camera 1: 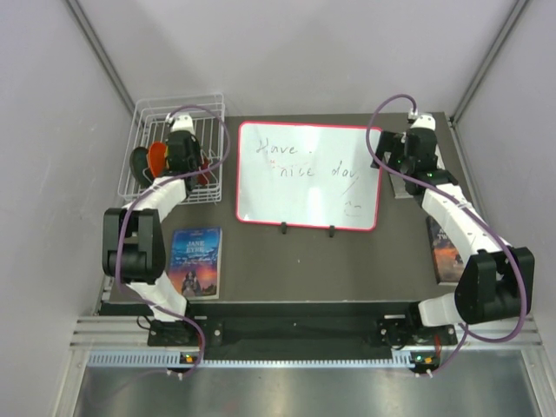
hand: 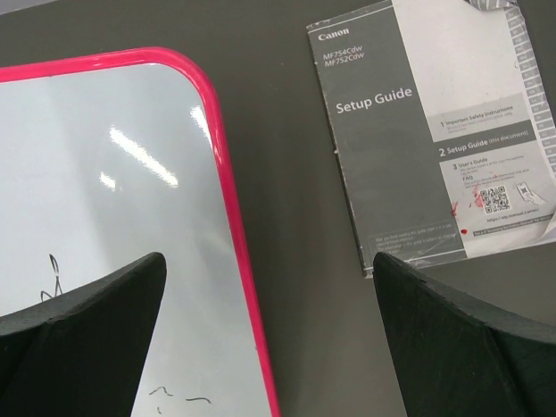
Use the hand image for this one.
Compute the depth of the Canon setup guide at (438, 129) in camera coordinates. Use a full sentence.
The depth of the Canon setup guide at (438, 129) is 316 millimetres.
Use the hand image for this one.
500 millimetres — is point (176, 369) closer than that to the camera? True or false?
true
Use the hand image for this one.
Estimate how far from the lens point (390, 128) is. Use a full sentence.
From the lens, point (390, 128) is about 324 millimetres away.
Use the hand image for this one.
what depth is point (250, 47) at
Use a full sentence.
Point (250, 47) is at a depth of 371 millimetres.
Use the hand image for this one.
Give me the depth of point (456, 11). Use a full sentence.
The z-distance from the camera to point (456, 11) is 328 millimetres.
